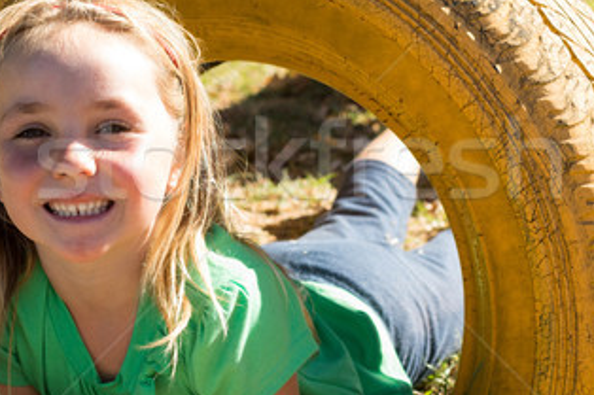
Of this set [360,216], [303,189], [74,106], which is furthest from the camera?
[303,189]

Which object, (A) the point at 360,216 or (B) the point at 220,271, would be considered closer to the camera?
(B) the point at 220,271

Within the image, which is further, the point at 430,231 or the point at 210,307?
the point at 430,231

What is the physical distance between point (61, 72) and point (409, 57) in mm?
764

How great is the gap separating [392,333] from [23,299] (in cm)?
98

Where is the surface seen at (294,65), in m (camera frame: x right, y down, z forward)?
(-0.01, -0.33, 2.68)

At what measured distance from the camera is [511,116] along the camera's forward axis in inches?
91.6

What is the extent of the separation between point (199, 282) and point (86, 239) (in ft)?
0.91

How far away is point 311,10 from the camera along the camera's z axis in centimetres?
252

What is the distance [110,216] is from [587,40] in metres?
1.11

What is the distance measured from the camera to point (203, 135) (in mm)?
2450

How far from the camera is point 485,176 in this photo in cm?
239

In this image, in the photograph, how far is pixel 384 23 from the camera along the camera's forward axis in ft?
7.96

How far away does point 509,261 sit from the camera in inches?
95.5

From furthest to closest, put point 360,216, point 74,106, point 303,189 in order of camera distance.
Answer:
1. point 303,189
2. point 360,216
3. point 74,106

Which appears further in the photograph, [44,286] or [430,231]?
[430,231]

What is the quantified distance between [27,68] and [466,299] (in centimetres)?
115

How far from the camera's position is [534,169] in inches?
91.5

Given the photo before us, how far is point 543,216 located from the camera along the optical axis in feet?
7.68

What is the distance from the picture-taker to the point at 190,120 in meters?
2.43

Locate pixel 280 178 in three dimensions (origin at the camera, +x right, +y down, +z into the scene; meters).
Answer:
(-0.07, -0.08, 4.51)

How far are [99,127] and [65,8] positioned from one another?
292 mm

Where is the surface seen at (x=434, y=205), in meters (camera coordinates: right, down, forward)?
(0.53, 0.03, 4.22)
